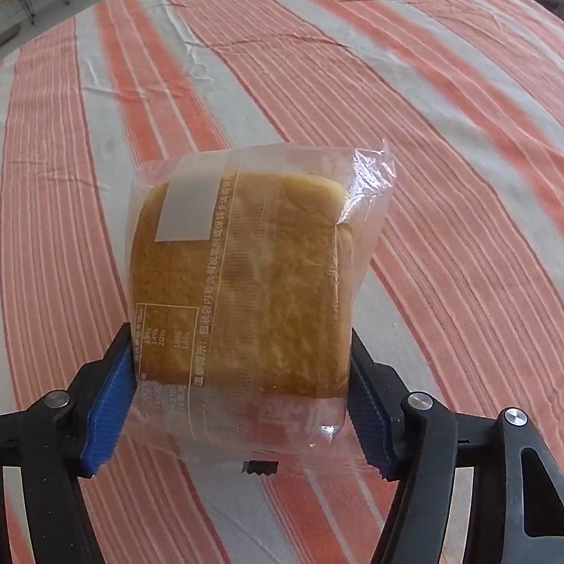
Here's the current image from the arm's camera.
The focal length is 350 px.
[request] would the bagged bread be more than 9 cm across
[A] No [B] Yes
[reply] [A] No
[request] how far away is the bagged bread from the camera in this shot
[A] 20.6 cm [B] 10.0 cm
[reply] [B] 10.0 cm
